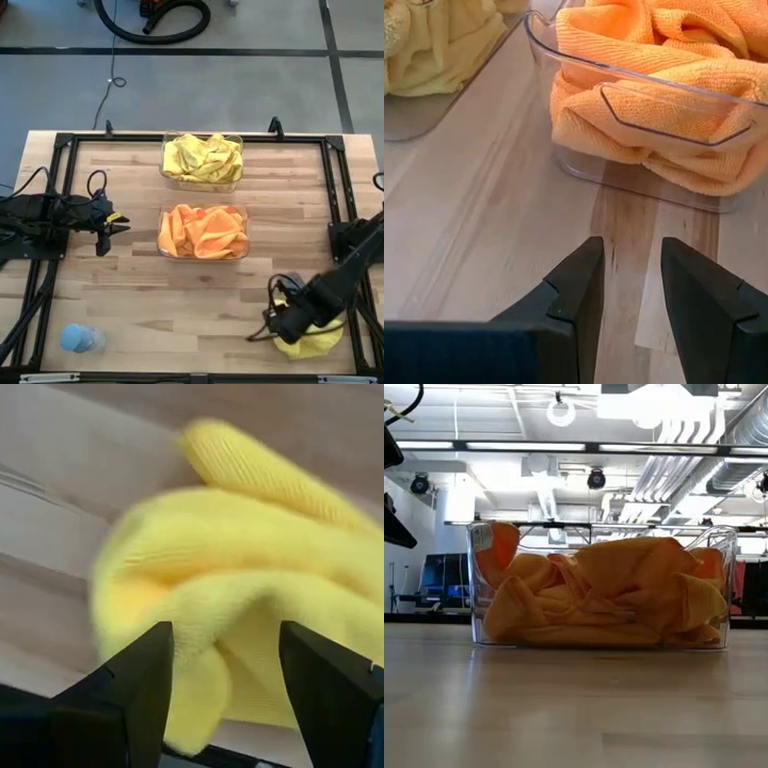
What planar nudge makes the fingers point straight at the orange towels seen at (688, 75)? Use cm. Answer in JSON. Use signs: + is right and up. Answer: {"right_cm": 2.6, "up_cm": 5.3}
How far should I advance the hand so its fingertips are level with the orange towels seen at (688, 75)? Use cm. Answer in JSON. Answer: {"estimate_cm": 6.1}
